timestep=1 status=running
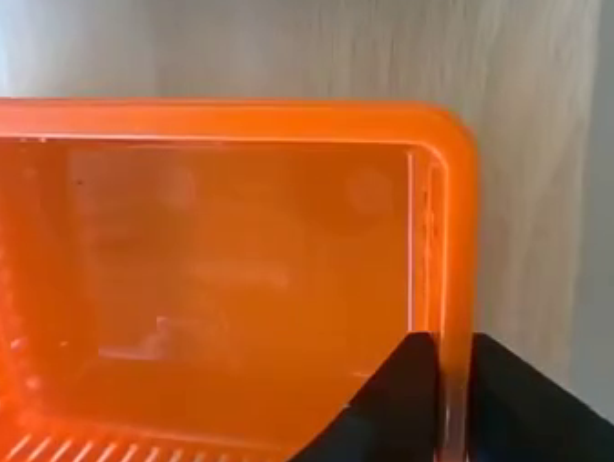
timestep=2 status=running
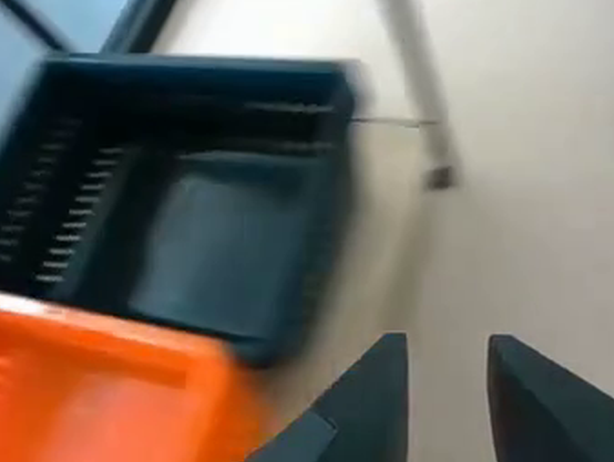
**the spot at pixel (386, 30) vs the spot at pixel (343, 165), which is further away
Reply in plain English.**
The more distant is the spot at pixel (386, 30).

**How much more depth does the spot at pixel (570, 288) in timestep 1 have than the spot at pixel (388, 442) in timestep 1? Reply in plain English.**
It's 0.119 meters farther away.

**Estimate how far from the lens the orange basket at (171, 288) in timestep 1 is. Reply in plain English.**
Somewhere near 0.198 meters.

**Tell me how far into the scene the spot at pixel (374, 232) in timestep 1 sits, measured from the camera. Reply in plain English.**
Estimated at 0.174 meters.

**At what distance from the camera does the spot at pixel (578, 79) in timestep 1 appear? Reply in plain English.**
Maybe 0.165 meters.

